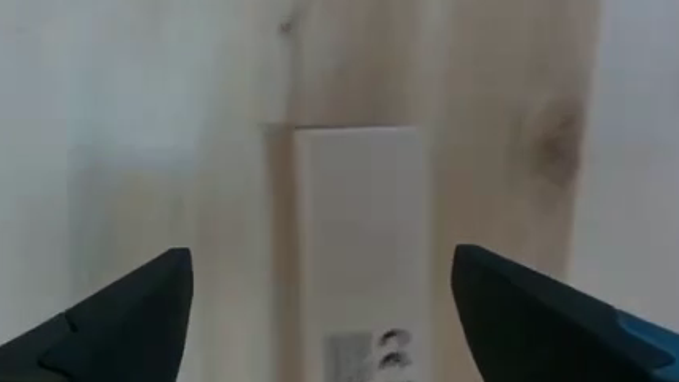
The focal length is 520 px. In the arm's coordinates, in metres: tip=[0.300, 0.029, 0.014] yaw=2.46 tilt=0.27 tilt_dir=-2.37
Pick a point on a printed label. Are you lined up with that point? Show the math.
Printed label: pixel (349, 379)
Spot straight below the gripper: (315, 256)
Gap right in the image ≈ 0.009 m
Gap up in the image ≈ -0.030 m
Image right, in the arm's axes = (cos(yaw), sin(yaw)) = (cos(2.46), sin(2.46)) = (-0.777, 0.630)
Image up, in the arm's axes = (-sin(yaw), cos(yaw)) = (-0.630, -0.777)
Move = gap right * image right + gap up * image up = 0.009 * (-0.777, 0.630) + (-0.030) * (-0.630, -0.777) = (0.012, 0.029) m
Target = tip + move = (0.300, 0.029) + (0.012, 0.029) = (0.312, 0.058) m
Length of the move = sqrt(0.012^2 + 0.029^2) = 0.031 m
Lined up (within 0.02 m)? 0.031 >= 0.02, so no
